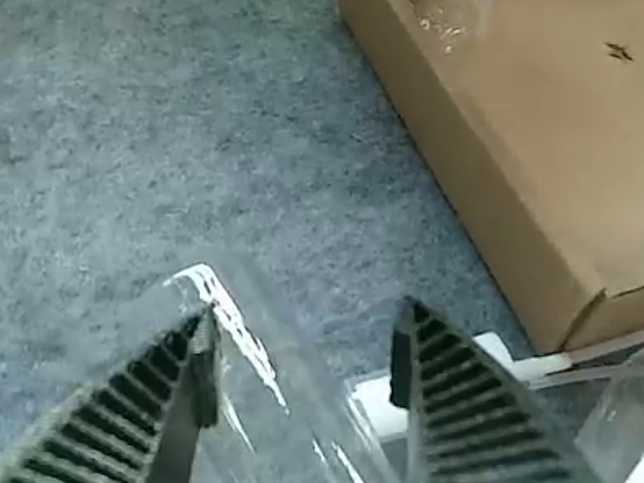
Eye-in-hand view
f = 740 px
Operator: Give the depth of the point at (72, 141) relative to the camera.
1. 44.7 centimeters
2. 24.7 centimeters
Robot: 2
Operator: How far does the point at (217, 144) sit from the point at (557, 64)?
1. 3.9 centimeters
2. 12.3 centimeters
3. 21.8 centimeters
4. 6.9 centimeters
Robot: 2
Operator: From the camera, how far is the point at (557, 64)?
1. 26.8 centimeters
2. 60.8 centimeters
3. 40.4 centimeters
Robot: 1
Operator: Find the distance between the point at (61, 23) and the camera.
1. 94.1 centimeters
2. 15.0 centimeters
3. 51.0 centimeters
4. 27.6 centimeters
Robot: 4
Operator: Is the distance from the camera to the point at (317, 392) greater than the distance to the point at (405, 105)?
1. No
2. Yes
Robot: 1
Operator: Compute the depth of the point at (615, 221) in camera coordinates.
1. 15.4 centimeters
2. 23.5 centimeters
Robot: 2
Operator: I'd like the distance from the camera to the point at (217, 144).
1. 257.5 centimeters
2. 54.2 centimeters
3. 24.9 centimeters
4. 118.1 centimeters
Robot: 3
